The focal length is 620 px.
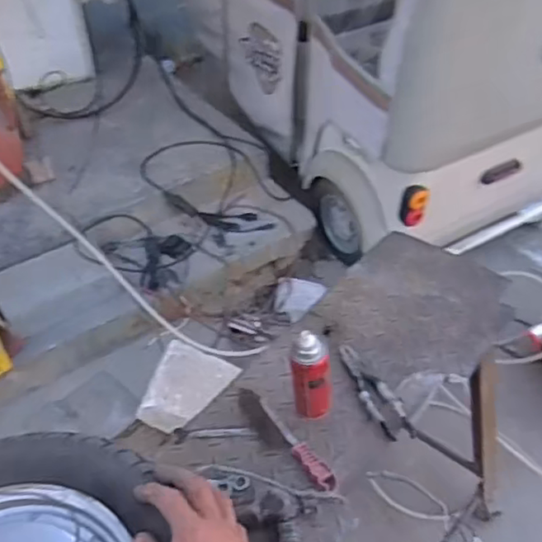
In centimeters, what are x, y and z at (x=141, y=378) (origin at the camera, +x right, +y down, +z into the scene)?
(-38.9, 32.2, 184.5)

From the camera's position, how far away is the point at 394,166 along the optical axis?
1870 millimetres

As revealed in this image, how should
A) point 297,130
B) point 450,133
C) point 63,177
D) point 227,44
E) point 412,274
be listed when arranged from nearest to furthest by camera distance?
point 412,274
point 450,133
point 63,177
point 297,130
point 227,44

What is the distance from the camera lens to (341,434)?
1.014 metres

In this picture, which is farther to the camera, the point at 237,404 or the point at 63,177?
the point at 63,177

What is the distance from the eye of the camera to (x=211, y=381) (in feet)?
5.705

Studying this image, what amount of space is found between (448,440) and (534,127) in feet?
3.512

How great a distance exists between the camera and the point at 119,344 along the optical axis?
6.159 feet

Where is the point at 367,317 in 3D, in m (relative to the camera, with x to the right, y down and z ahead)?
(0.186, 0.089, 1.188)

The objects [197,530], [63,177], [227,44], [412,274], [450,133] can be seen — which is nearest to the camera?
[197,530]

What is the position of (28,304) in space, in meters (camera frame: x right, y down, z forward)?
(-0.741, 0.103, 1.877)

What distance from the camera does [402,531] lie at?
1550 mm

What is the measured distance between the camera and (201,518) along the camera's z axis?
1.713 ft

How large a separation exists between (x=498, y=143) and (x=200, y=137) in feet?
3.590

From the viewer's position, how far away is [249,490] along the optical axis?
0.947 m

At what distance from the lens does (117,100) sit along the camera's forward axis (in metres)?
2.575

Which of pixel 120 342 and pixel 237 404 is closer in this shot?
pixel 237 404

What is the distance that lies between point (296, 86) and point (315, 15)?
35.3 centimetres

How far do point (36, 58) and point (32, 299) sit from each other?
1186 millimetres

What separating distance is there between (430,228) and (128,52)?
1479mm

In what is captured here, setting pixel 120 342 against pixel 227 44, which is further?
pixel 227 44

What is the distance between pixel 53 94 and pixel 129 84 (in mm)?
326

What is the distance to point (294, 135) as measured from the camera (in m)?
2.454
